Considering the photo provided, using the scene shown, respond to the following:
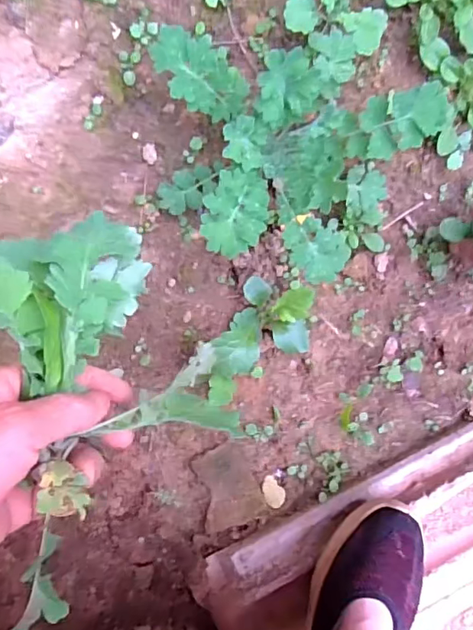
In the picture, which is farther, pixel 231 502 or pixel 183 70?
pixel 231 502

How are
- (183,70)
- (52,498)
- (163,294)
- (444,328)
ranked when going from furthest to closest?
(444,328), (163,294), (183,70), (52,498)

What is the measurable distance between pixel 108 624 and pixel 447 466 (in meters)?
0.355

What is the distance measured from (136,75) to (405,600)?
0.476 metres

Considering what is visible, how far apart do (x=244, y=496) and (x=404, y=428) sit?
171 millimetres

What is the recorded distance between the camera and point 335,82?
0.376m

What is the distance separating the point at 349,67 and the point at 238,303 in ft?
0.683

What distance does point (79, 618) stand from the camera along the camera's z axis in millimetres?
455

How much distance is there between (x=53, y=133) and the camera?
390 mm

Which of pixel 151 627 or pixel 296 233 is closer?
pixel 296 233

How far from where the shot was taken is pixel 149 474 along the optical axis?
0.460m

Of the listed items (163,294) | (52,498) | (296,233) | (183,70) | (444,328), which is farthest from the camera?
(444,328)

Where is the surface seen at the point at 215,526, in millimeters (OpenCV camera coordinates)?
(-20, 200, 464)

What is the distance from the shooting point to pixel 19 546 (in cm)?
44.0

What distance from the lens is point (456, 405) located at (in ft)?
1.632

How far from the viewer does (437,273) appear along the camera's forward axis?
464mm

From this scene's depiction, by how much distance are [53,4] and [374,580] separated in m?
0.500

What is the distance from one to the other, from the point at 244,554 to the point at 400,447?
18.1 centimetres

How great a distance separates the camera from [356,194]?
42.5 centimetres

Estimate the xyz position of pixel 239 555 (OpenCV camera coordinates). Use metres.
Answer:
(0.003, 0.219, 0.446)

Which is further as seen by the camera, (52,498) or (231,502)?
(231,502)

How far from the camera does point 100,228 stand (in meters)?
0.270

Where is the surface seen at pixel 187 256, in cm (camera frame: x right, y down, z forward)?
(-4.3, -5.2, 44.1)
